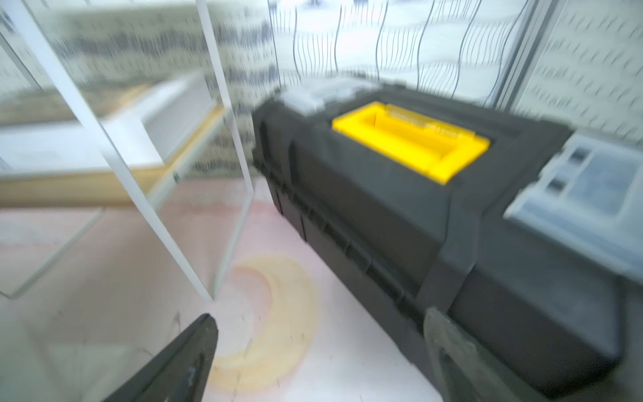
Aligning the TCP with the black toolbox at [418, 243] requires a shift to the right.
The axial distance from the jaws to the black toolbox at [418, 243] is 0.056 m.
